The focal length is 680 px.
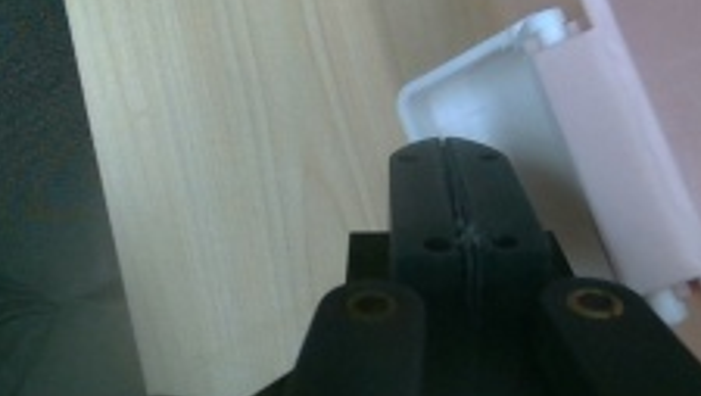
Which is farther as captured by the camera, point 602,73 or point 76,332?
point 76,332

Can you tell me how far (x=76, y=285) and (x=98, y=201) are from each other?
55 millimetres

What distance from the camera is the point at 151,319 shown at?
233 mm

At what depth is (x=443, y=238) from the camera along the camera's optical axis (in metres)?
0.084

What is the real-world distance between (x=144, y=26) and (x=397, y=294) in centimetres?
18.8

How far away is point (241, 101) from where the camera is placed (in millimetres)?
226

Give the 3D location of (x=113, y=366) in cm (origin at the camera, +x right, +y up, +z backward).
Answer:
(-11.7, -8.3, -34.8)

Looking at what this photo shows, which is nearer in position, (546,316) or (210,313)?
(546,316)

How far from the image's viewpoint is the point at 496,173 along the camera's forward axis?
0.094m

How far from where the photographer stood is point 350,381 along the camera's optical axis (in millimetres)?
63

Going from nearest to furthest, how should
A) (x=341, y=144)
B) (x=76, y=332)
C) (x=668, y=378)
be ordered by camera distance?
(x=668, y=378), (x=341, y=144), (x=76, y=332)

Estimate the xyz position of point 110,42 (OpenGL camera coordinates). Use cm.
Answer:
(-8.3, 5.4, -23.6)

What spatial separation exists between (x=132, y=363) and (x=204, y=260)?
14.7 centimetres

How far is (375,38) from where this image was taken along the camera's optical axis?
21.7 cm

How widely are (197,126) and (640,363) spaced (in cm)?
18.8

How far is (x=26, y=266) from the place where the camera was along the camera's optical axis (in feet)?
1.149

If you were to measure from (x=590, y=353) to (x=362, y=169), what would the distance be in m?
0.156

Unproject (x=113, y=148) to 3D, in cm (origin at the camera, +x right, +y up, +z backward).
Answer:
(-8.1, 1.7, -23.6)

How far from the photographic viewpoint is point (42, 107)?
322 mm

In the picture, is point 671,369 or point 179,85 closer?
point 671,369

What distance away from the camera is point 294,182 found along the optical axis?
22.3cm

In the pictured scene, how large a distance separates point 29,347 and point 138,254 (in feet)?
0.526

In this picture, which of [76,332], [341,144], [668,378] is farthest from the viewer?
[76,332]
